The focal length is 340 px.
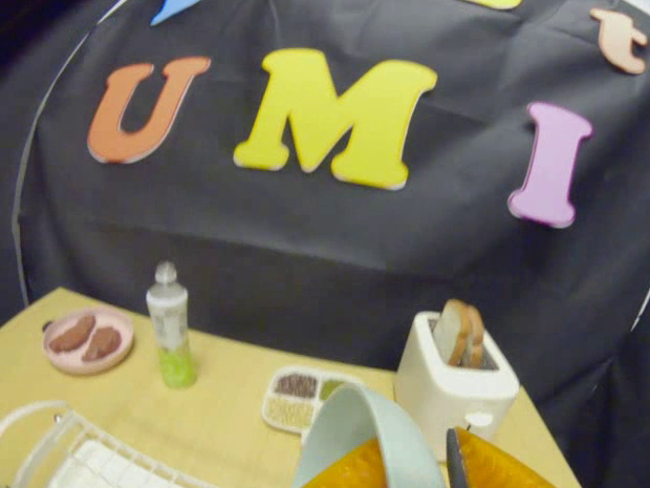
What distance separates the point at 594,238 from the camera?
604mm

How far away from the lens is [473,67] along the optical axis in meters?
0.591

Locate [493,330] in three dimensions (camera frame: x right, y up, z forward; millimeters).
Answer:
(379, -222, 678)

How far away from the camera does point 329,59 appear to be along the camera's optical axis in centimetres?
61.0

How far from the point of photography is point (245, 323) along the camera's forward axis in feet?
2.435

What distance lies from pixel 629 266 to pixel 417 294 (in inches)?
21.92

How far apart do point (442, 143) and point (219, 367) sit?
654 millimetres

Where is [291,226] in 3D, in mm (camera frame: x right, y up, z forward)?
(-69, 43, 695)

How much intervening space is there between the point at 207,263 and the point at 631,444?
112.5cm

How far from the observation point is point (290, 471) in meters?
0.350

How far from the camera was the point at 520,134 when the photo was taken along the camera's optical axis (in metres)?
0.601

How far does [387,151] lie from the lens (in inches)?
25.71

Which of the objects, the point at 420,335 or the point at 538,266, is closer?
the point at 420,335

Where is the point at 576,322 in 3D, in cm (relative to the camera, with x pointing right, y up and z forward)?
(60.4, -20.7, 63.6)

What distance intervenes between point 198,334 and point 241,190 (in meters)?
0.347

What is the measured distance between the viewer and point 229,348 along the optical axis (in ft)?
2.067

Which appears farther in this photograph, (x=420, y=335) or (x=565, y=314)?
(x=565, y=314)

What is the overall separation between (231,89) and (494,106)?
55.8 cm

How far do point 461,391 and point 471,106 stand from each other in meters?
0.623

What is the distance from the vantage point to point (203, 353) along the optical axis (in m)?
0.603
